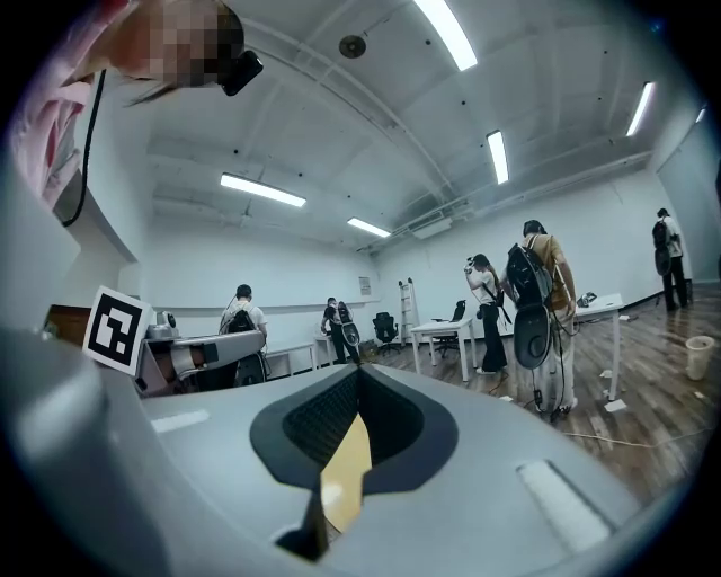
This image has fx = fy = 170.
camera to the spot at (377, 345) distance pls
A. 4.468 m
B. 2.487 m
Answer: A. 4.468 m
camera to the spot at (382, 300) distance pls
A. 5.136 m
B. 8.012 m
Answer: A. 5.136 m
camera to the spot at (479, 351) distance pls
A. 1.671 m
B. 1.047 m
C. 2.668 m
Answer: C. 2.668 m
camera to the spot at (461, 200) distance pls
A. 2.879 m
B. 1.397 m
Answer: A. 2.879 m
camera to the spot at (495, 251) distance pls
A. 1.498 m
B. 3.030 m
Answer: B. 3.030 m
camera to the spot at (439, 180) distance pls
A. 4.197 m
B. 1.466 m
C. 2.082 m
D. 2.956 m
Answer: D. 2.956 m
